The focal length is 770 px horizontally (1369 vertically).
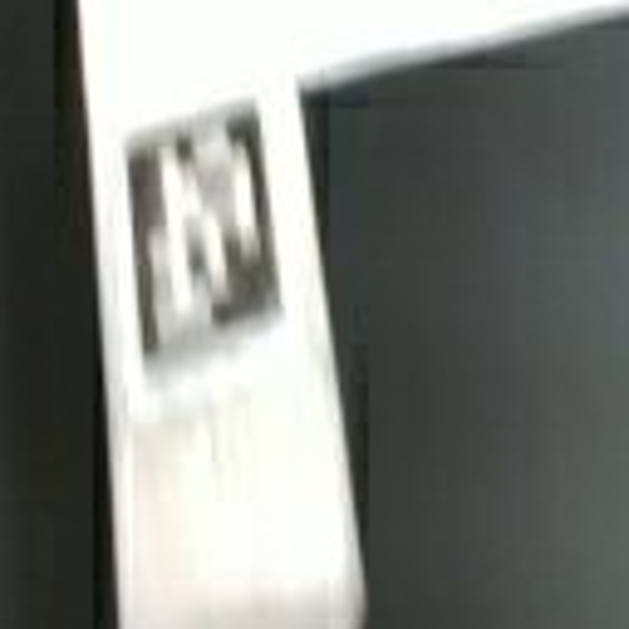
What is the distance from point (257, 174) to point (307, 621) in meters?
0.037

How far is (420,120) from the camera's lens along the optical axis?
0.147 metres

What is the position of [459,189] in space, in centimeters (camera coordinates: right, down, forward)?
(2.7, -1.3, 14.4)

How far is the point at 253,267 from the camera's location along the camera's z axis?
110 mm

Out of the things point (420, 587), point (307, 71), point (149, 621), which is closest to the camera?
point (149, 621)

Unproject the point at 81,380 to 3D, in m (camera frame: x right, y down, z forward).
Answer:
(-0.041, 0.007, 0.135)

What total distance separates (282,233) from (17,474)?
5.4 centimetres

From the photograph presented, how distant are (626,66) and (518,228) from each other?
0.098 feet

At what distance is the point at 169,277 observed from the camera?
0.360ft

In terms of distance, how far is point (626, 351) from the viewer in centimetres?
13.8

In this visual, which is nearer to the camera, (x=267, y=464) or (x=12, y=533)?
(x=267, y=464)

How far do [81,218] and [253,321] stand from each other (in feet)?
0.161

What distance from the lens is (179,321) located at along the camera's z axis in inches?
4.26

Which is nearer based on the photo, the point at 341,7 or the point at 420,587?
the point at 420,587

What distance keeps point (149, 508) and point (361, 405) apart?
0.145 feet

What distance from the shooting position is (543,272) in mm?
140

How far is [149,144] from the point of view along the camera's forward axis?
0.115m

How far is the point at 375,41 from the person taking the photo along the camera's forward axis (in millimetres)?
151

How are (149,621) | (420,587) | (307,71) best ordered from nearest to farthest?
(149,621)
(420,587)
(307,71)

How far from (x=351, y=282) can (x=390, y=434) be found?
1.7 centimetres

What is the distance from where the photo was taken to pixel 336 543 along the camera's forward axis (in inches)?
4.00

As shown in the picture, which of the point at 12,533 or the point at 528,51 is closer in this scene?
the point at 12,533

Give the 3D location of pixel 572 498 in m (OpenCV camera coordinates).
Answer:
(0.043, 0.017, 0.131)
